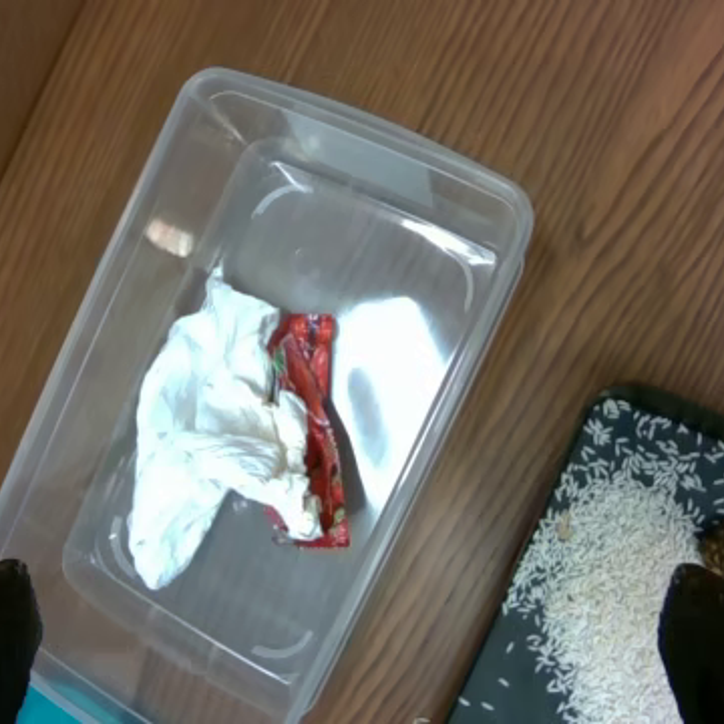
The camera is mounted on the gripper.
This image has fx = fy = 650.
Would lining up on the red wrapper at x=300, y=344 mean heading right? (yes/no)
no
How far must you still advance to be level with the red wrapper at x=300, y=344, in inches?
11.2 in
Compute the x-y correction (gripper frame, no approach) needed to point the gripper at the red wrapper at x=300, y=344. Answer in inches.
left 1.1 in, down 3.2 in
